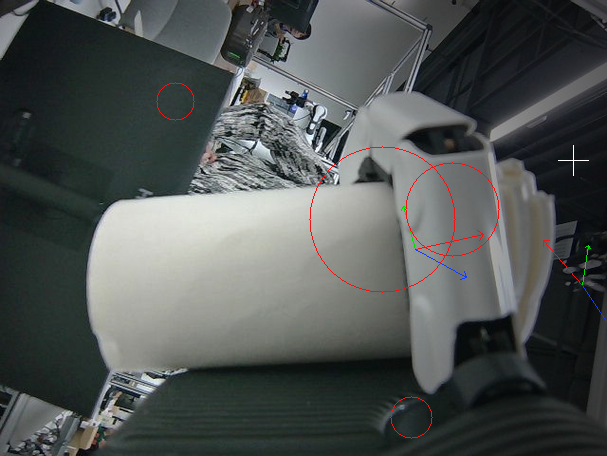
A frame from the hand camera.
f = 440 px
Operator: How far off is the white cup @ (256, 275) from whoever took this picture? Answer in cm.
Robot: 11.5 cm
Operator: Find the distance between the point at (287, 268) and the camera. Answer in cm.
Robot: 11.4 cm
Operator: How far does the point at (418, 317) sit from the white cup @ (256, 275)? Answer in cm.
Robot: 4.2 cm
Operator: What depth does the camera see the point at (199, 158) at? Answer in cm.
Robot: 67.0 cm
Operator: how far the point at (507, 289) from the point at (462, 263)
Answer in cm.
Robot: 1.1 cm
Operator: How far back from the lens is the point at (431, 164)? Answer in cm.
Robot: 9.4 cm
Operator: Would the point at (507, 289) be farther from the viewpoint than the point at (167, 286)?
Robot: no
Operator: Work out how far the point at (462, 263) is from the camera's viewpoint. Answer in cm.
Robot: 9.2 cm
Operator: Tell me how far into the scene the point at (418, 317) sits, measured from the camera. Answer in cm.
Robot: 9.8 cm
